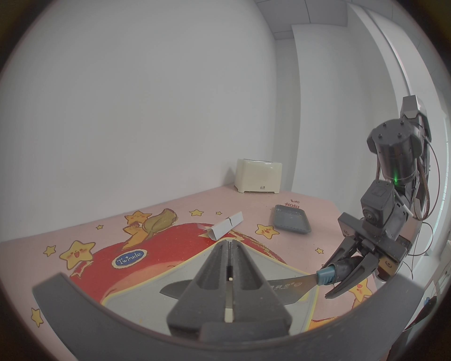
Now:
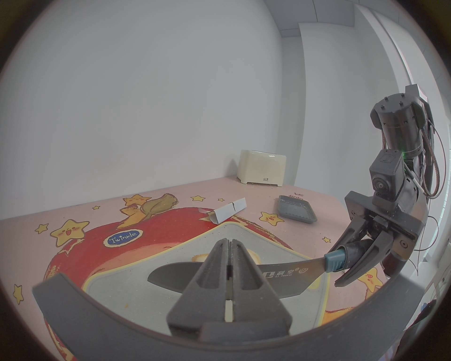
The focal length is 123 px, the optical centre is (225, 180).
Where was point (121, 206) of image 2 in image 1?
[123, 224]
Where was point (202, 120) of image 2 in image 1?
[198, 133]
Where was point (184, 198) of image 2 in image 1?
[183, 213]
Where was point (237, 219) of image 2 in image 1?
[234, 234]
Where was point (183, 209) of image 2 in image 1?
[183, 225]
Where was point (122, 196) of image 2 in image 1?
[124, 213]
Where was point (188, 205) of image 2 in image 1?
[187, 220]
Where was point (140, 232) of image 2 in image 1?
[144, 252]
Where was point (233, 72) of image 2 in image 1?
[227, 81]
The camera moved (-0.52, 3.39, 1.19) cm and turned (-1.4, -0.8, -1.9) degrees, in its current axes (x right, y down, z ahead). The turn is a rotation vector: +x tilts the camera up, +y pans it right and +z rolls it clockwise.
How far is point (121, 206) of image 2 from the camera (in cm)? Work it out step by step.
Match in image 1: (123, 224)
Lens distortion: too large to triangulate
Estimated depth: about 22.9 cm
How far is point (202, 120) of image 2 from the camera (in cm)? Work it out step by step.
Match in image 1: (198, 133)
Lens distortion: small
Without the rotation = (198, 133) rotated by (1.4, 0.8, 1.9) degrees = (201, 129)
Parallax in y = 129 - 120 = 9 px, too small to triangulate
Estimated depth: about 46.0 cm
